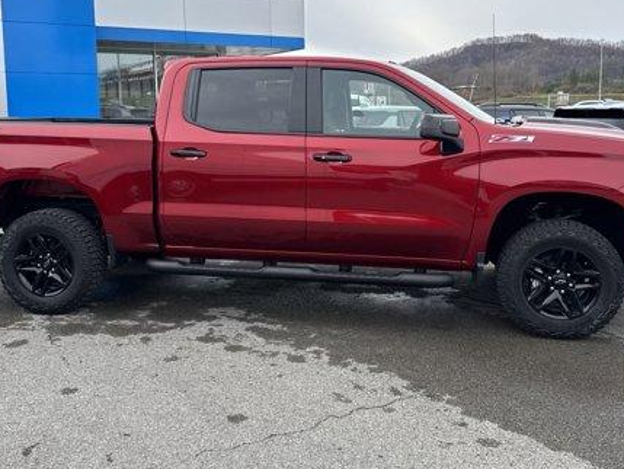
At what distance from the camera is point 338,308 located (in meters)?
5.53

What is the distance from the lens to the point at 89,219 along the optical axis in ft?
18.3

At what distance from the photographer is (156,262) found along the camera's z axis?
5.21 metres

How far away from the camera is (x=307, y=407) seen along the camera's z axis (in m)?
3.70

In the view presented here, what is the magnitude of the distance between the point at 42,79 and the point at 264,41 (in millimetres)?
6412

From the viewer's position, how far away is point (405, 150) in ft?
15.2

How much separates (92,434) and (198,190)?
2038mm

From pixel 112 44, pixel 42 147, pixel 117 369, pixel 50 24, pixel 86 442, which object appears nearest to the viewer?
pixel 86 442

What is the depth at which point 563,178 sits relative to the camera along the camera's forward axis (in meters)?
4.49

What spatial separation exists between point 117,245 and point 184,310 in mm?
767

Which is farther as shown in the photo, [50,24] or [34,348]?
[50,24]

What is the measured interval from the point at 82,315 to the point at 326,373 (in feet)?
7.44

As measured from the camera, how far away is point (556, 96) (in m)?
32.8

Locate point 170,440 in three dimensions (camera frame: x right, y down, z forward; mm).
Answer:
(-693, 1007, 3344)

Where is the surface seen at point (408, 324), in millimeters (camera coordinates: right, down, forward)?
(734, 679, 5126)

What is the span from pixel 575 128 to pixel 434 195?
3.81 feet

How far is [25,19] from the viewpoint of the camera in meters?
14.3

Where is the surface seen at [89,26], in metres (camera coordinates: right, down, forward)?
(-5.14, -4.79, 15.10)

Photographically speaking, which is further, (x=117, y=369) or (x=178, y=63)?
(x=178, y=63)

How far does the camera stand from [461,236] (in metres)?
4.69

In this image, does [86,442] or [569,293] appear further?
[569,293]

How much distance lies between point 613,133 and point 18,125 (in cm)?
445

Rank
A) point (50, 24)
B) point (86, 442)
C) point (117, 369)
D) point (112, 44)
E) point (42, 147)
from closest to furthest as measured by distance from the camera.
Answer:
1. point (86, 442)
2. point (117, 369)
3. point (42, 147)
4. point (50, 24)
5. point (112, 44)
